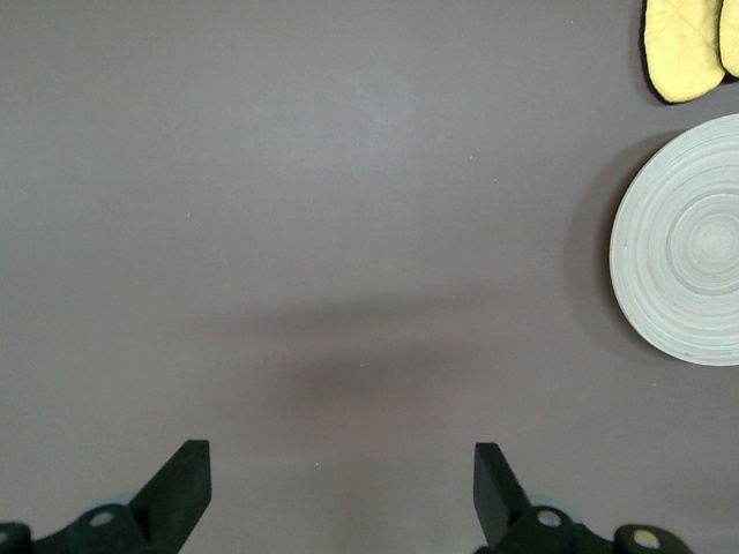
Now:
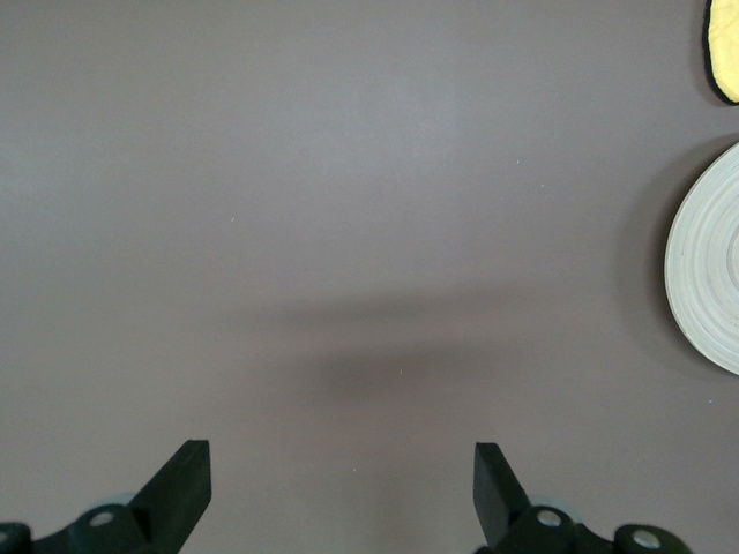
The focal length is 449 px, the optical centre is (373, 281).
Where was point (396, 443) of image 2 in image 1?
[358, 436]
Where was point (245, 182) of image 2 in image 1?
[201, 177]
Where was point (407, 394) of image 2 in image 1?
[367, 386]
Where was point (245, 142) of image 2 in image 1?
[200, 137]
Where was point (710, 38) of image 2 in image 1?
[646, 42]
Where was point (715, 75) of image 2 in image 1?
[651, 76]
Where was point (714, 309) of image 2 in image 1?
[655, 297]
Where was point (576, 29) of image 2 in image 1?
[524, 29]
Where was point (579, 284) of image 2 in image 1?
[531, 275]
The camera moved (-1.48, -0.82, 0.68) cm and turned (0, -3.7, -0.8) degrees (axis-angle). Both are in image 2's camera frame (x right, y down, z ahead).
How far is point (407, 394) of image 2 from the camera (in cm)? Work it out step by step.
Match in image 1: (367, 386)
Lens distortion: small
Corrected for the turn = (367, 386) rotated by (0, 3.7, 0.8) degrees = (395, 386)
Disparity in x = 395 − 407 = -12 px
Pixels from centre = 395 − 373 = 22 px
Depth = (focal length × move right − pixels from centre × move ahead) / disparity = (449 × (-1.48) − 22 × 0.68) / (-12) = (-664.52 − 14.96) / (-12) = -679.48 / (-12) = 56.6 cm
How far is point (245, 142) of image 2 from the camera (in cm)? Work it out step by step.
Match in image 1: (200, 137)
Lens distortion: small
Corrected for the turn = (200, 137) rotated by (0, 3.7, 0.8) degrees = (234, 138)
Disparity in x = 234 − 245 = -11 px
Pixels from centre = 234 − 373 = -139 px
Depth = (focal length × move right − pixels from centre × move ahead) / disparity = (449 × (-1.48) − (-139) × 0.68) / (-11) = (-664.52 − (-94.52)) / (-11) = -570 / (-11) = 51.8 cm
